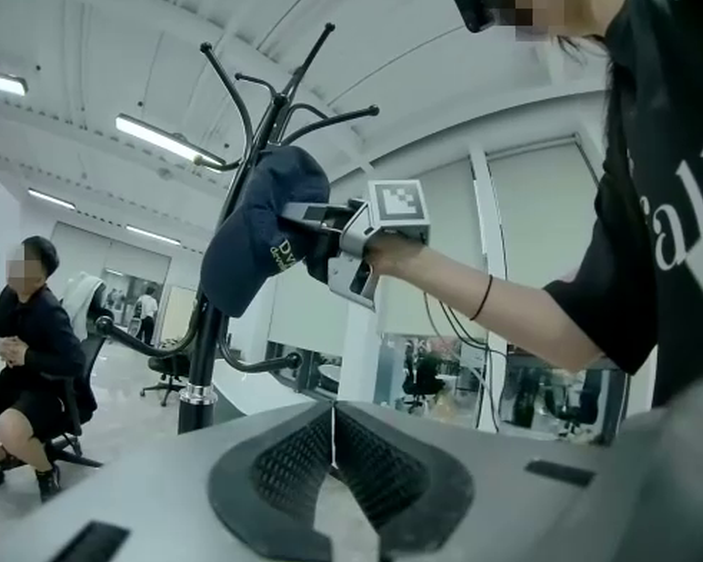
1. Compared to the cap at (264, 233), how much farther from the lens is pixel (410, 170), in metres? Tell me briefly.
Behind the cap at (264, 233), at a greater camera distance, sits pixel (410, 170), by 1.67 m.
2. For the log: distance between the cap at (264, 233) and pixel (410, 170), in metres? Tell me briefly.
From the cap at (264, 233) to pixel (410, 170) it is 2.05 m.
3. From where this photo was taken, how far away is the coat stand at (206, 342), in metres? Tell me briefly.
The distance between the lens and the coat stand at (206, 342) is 0.25 m.
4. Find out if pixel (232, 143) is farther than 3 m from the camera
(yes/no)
no
